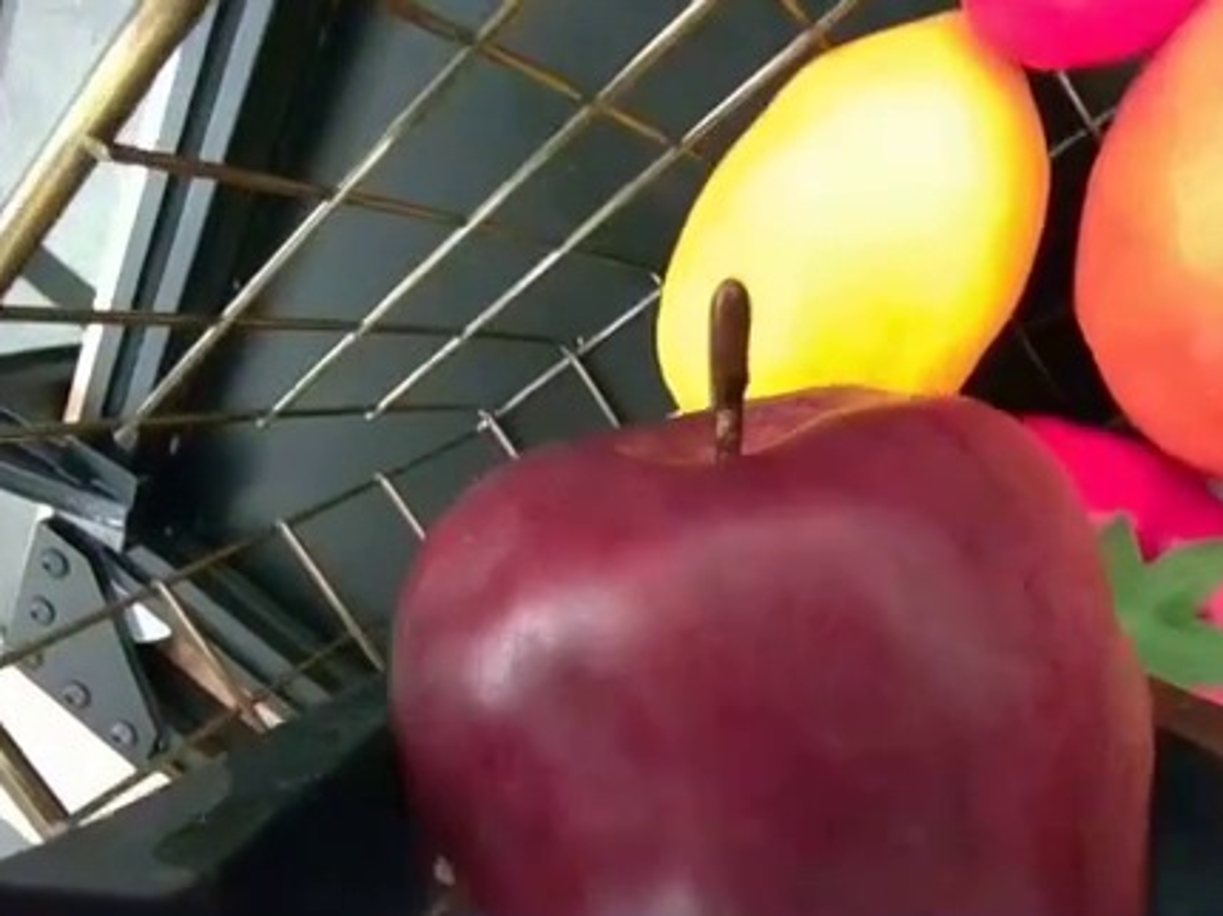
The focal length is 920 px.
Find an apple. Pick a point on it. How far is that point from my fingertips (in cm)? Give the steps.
Where the fingertips would meet: pixel (753, 682), depth: about 11.0 cm
Apple: pixel (769, 692), depth: about 7.2 cm
Ahead = object depth - fingertip depth = 7.2 - 11.0 = -3.8 cm
Right of the fingertips: about -0.2 cm
Down from the fingertips: about -0.6 cm
Total distance = sqrt(ahead^2 + right^2 + down^2) = sqrt((-3.8)^2 + (-0.2)^2 + (-0.6)^2) = 3.9 cm
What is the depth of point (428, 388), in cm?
23.7
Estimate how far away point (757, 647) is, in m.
0.07
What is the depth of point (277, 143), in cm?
22.5
